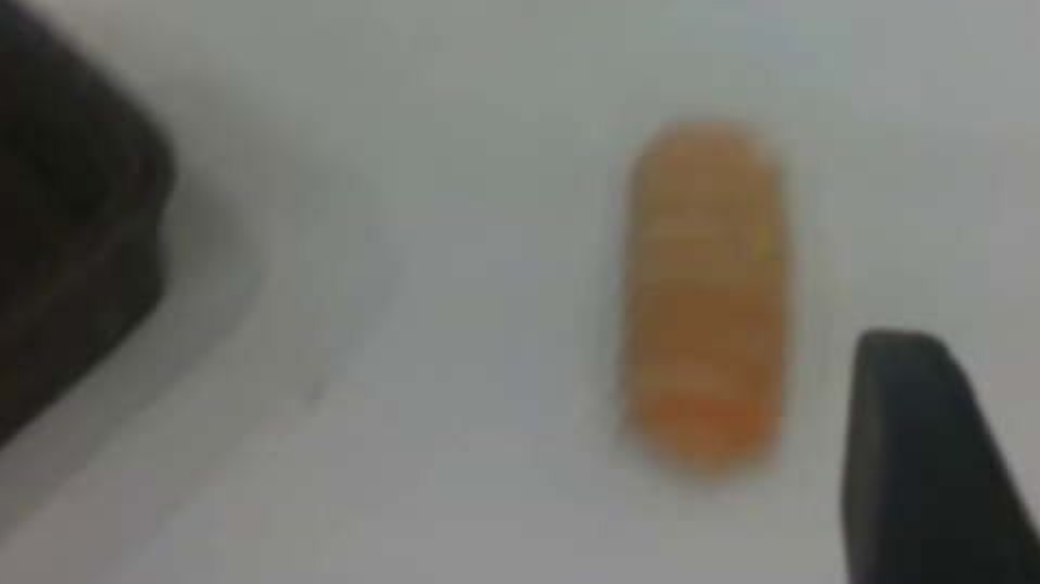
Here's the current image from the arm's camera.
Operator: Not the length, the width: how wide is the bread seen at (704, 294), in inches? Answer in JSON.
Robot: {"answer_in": 2.4}
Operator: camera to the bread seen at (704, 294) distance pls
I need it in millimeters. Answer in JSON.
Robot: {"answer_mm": 479}
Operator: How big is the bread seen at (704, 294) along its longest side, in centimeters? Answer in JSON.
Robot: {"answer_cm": 13.7}
